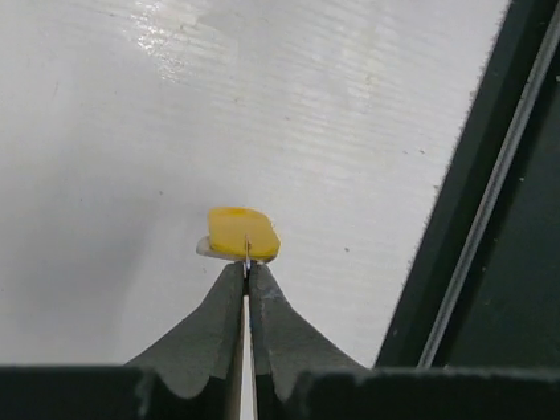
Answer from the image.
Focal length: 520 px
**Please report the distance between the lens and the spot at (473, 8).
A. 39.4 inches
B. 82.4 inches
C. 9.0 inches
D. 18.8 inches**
C

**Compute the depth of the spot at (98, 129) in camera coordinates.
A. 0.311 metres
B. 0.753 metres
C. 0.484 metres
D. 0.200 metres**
D

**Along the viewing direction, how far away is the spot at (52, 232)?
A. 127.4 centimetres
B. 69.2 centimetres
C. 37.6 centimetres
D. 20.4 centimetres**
D

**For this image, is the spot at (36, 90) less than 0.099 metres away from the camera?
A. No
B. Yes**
A

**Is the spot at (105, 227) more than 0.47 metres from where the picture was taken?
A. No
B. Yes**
A

